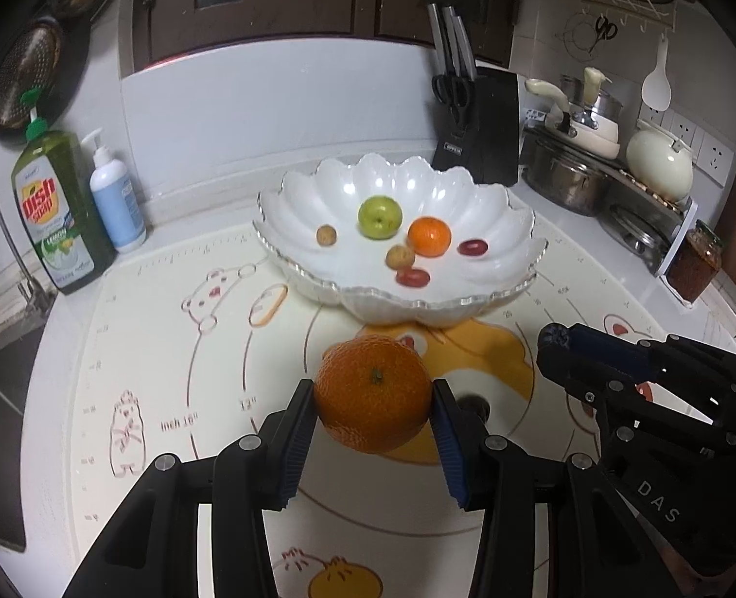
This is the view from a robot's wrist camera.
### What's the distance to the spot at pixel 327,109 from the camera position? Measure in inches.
about 16 in

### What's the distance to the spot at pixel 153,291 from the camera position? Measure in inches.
about 11 in

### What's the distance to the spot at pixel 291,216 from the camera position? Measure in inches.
about 12 in

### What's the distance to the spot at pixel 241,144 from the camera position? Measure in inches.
about 15 in

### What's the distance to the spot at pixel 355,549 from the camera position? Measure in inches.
about 5 in

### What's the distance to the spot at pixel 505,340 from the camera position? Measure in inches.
about 10 in

